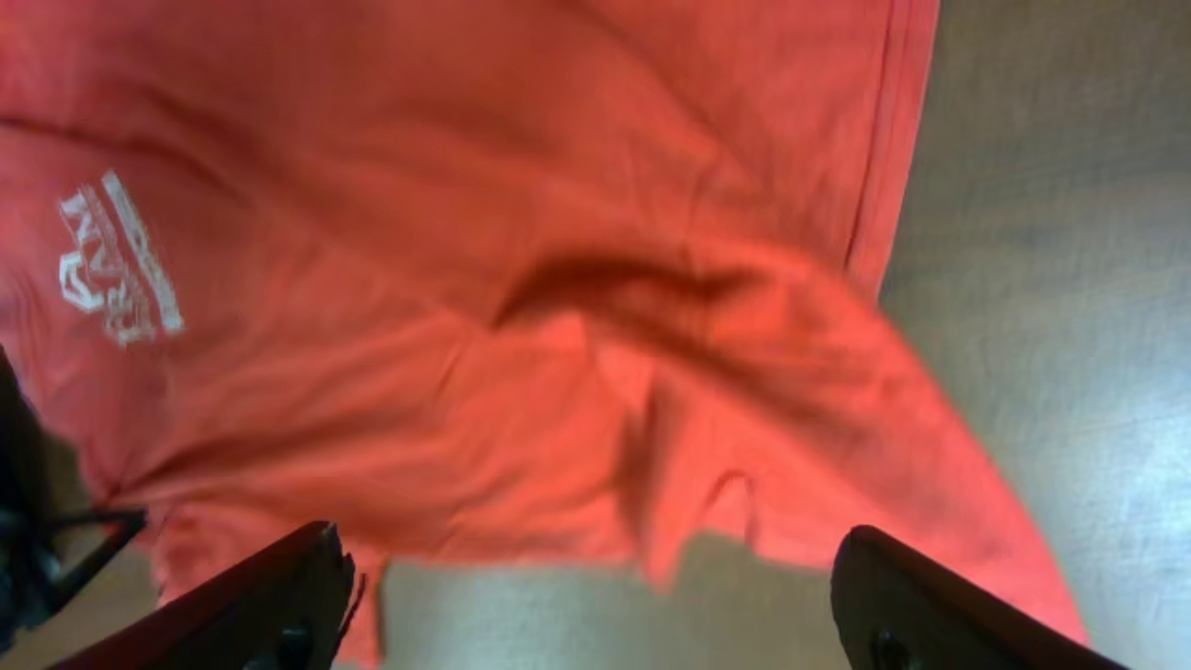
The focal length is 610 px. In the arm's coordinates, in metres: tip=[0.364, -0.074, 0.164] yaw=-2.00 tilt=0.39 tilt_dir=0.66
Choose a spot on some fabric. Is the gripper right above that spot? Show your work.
Fabric: at (443, 250)
Going straight down, the gripper lands at: (734, 321)
Gap right in the image ~ -0.140 m
Gap up in the image ~ 0.023 m
Image right, in the arm's axes = (cos(yaw), sin(yaw)) = (cos(-2.00), sin(-2.00)) = (-0.416, -0.909)
Image up, in the arm's axes = (-sin(yaw), cos(yaw)) = (0.909, -0.416)
Move = gap right * image right + gap up * image up = -0.140 * (-0.416, -0.909) + 0.023 * (0.909, -0.416) = (0.079, 0.118) m
Target = tip + move = (0.364, -0.074) + (0.079, 0.118) = (0.443, 0.044) m
Length of the move = sqrt(0.079**2 + 0.118**2) = 0.142 m
Lined up (within 0.02 m)? 0.142 >= 0.02, so no
